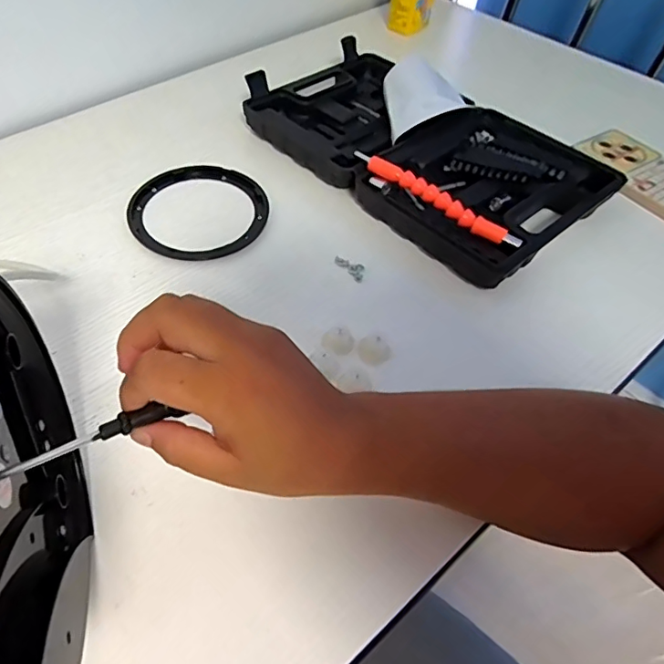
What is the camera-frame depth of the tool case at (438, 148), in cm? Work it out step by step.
Edges: (247, 75), (561, 233)
Real span across the line of sight ~ 37.2 cm
Span in pixels = sqrt((561 - 247)**2 + (233 - 75)**2) = 352 px
Focal length ~ 520 px
Depth = focal length * real span / span in pixels = 520 * 37.2 / 352 = 55.0 cm
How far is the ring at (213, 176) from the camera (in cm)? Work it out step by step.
Edges: (125, 213), (269, 213)
Real span across the line of sight ~ 14.1 cm
Span in pixels = 269 - 125 = 144 px
Depth = focal length * real span / span in pixels = 520 * 14.1 / 144 = 50.9 cm
